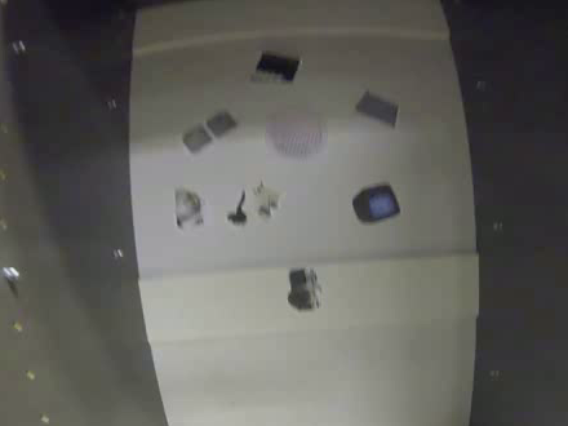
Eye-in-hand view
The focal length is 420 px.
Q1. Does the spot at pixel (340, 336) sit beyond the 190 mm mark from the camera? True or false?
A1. true

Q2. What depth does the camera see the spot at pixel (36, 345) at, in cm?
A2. I'd estimate 21.1 cm.

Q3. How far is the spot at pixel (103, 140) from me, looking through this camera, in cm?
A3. Roughly 36.1 cm from the viewpoint.

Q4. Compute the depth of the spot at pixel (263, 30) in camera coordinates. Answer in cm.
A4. About 44.4 cm.

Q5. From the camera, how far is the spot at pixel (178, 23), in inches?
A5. Roughly 17.3 in from the viewpoint.

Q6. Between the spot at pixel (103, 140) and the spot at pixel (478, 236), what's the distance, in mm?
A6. About 378 mm.

